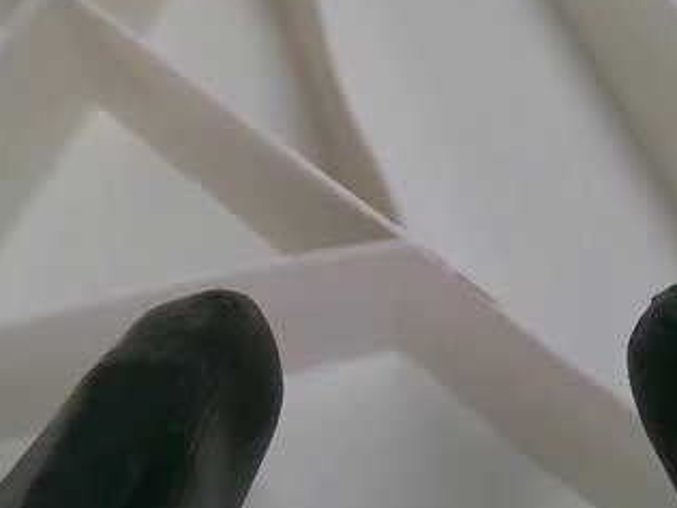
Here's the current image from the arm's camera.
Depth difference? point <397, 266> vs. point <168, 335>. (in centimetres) 5.3 cm behind.
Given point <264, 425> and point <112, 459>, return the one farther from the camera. Point <264, 425>, I'd say.
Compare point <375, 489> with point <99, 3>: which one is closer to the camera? I'd say point <375, 489>.
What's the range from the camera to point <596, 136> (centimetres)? I'd estimate 16.7 cm.
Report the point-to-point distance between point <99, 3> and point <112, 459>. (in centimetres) Around 11.6 cm.
